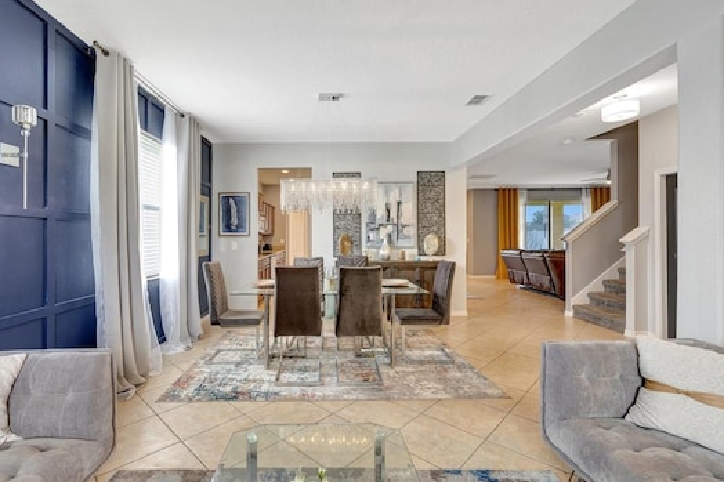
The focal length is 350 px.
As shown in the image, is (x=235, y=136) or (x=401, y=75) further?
(x=235, y=136)

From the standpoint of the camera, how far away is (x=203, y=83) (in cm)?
327

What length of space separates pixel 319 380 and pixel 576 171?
8.13m

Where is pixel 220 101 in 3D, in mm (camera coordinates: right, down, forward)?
(-1602, -1569, 3725)

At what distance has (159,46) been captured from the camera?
257 centimetres

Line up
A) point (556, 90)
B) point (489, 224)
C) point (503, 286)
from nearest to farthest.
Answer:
point (556, 90) < point (503, 286) < point (489, 224)

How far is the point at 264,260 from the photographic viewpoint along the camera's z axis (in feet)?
21.9

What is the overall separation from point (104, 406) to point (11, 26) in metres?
2.33

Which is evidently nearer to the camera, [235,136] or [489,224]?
[235,136]

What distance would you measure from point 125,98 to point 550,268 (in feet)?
24.2

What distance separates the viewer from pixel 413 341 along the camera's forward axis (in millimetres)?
4363

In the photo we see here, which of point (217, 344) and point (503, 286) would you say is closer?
point (217, 344)

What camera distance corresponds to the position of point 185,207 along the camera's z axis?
414cm

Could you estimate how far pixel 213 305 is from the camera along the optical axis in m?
3.61

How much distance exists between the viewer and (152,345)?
312 cm

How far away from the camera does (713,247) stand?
1.85 m

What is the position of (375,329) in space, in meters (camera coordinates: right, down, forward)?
(0.10, 0.83, 3.31)

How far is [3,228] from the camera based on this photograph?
6.13 feet

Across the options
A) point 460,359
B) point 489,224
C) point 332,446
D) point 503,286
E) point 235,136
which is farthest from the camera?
point 489,224

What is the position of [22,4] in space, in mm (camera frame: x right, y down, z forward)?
(-2141, -1490, 1963)

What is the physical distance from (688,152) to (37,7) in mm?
3977

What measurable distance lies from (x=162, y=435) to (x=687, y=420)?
2.81 metres

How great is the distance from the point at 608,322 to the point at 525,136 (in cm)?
306
